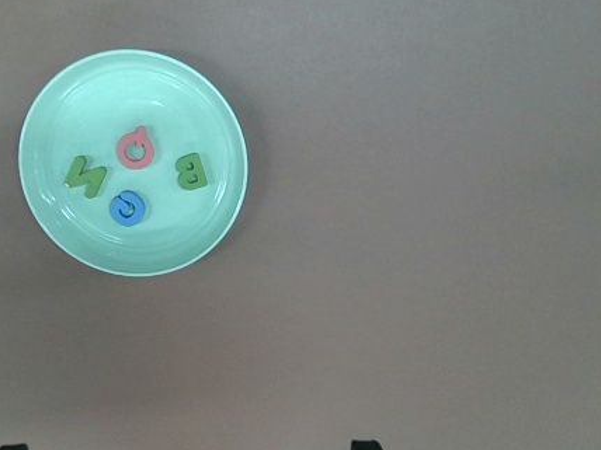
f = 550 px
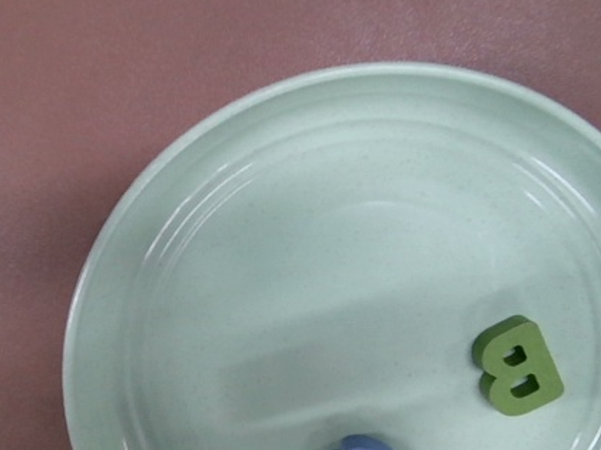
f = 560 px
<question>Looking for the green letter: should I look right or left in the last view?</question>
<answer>Right</answer>
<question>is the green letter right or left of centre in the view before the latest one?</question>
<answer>Left</answer>
